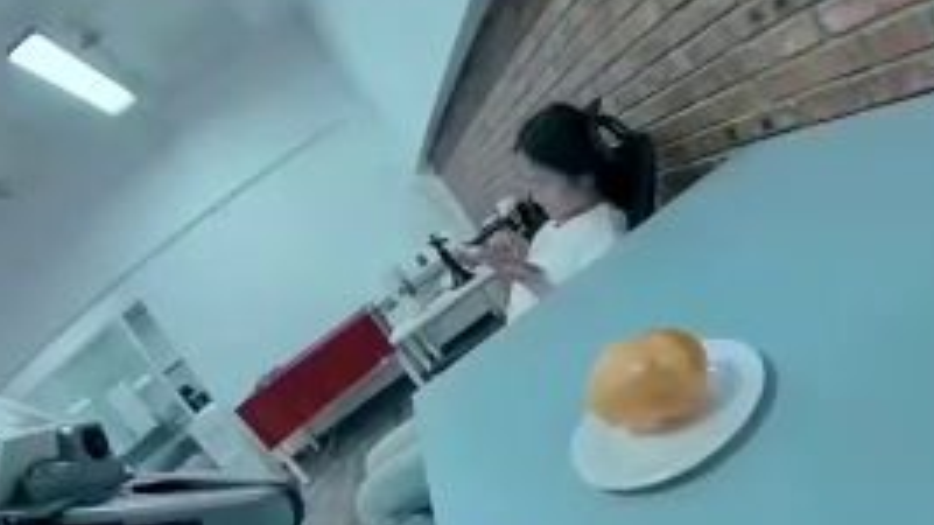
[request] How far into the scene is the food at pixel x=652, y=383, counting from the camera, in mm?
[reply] It's about 335 millimetres away.
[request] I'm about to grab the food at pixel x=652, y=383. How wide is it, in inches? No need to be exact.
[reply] Close to 3 inches.
